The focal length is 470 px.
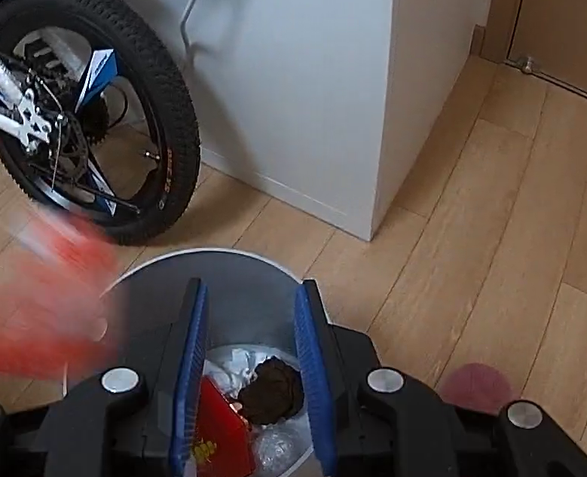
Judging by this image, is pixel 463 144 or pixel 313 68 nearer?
pixel 313 68

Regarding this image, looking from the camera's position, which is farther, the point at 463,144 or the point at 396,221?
the point at 463,144

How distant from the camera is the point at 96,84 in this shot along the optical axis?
1.802 feet

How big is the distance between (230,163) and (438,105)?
1.237 feet

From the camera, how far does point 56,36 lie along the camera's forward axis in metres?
0.597

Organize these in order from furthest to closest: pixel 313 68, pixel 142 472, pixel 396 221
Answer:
pixel 396 221, pixel 313 68, pixel 142 472

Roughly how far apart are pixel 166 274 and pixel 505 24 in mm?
837

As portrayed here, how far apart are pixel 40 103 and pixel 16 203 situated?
37.3 cm

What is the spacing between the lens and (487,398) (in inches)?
20.77

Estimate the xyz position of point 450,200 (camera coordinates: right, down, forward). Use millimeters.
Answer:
(258, -58, 733)

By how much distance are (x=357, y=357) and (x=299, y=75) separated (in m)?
0.458

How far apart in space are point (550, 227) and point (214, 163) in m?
0.586

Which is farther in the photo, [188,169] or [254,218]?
[254,218]

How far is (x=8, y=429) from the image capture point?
6.5cm

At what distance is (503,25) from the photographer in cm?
82.3

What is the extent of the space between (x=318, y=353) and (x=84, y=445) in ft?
0.163

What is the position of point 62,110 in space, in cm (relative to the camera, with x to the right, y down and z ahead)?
(-29.3, -15.8, 52.2)

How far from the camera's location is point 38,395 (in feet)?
2.003

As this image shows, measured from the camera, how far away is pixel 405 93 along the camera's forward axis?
52.3 centimetres

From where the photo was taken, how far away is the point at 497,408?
1.699 ft

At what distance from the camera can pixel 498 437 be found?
71 millimetres

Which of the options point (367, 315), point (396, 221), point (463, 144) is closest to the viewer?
point (367, 315)

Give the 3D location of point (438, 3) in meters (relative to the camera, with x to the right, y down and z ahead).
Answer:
(0.183, -0.277, 0.491)
